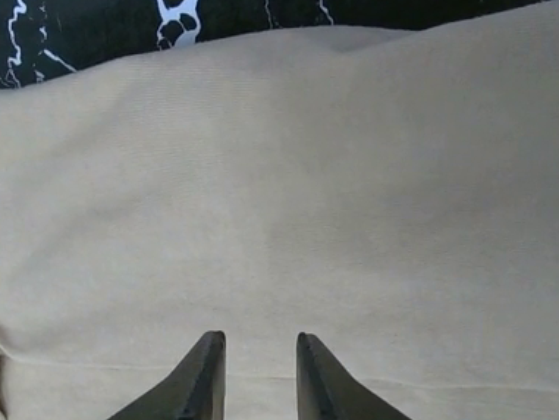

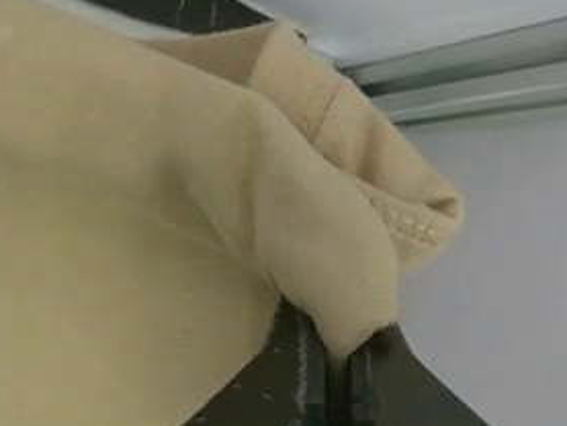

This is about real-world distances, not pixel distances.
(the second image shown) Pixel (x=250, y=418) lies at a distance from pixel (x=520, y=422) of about 0.25 meters.
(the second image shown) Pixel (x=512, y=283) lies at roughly 0.33 meters from the camera.
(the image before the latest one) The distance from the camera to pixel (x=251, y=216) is 0.20 meters.
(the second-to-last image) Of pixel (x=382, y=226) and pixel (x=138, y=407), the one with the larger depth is pixel (x=382, y=226).
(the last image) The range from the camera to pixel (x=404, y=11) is 0.34 meters.
